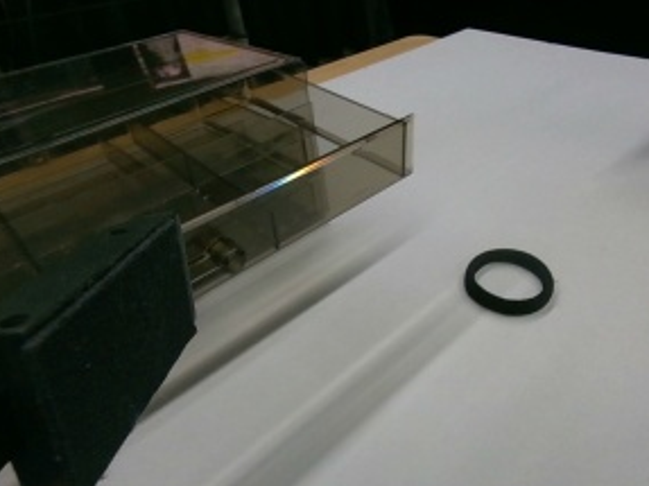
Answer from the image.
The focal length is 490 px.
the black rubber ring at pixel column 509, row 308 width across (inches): 2
